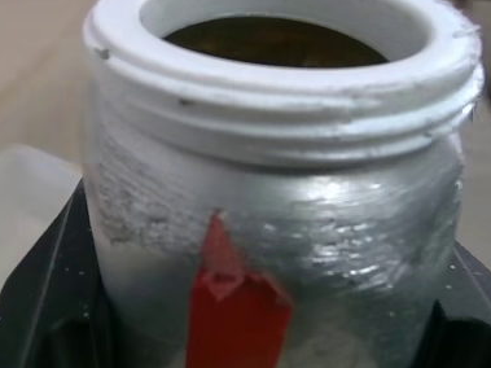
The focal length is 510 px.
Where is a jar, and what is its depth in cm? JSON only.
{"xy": [328, 169], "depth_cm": 5.2}
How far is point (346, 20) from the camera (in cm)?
6.7
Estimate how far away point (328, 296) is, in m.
0.054
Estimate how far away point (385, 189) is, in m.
0.053
